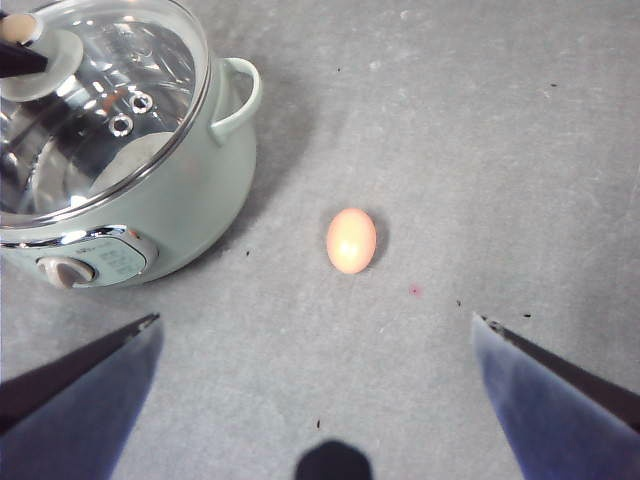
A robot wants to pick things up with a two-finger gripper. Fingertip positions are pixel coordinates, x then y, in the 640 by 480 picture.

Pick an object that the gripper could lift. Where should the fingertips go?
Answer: [[317, 248], [389, 246]]

